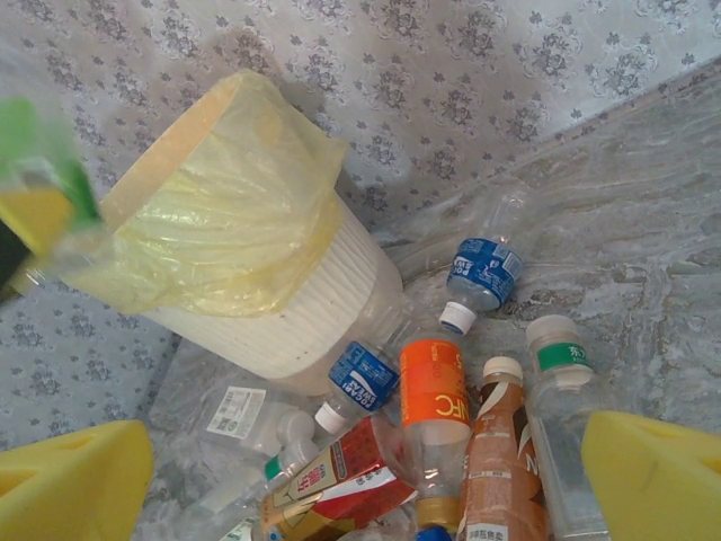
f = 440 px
(1) Depth reading at the point at (83, 377)? Roughly is fine.
Solution: 777 mm
(2) please estimate depth for the point at (223, 53)
Roughly is fine.
Solution: 532 mm
(3) The point at (320, 44) is how far from the camera? Roughly is fine.
Solution: 509 mm
(4) Between the point at (223, 53) and the point at (63, 36), what's the distance? Roughly is fine.
Solution: 203 mm
(5) Say the depth of the point at (149, 382). Roughly is fine.
Solution: 870 mm
(6) Estimate the distance that separates the point at (83, 377) and the point at (320, 44). Roughly is fine.
Solution: 691 mm
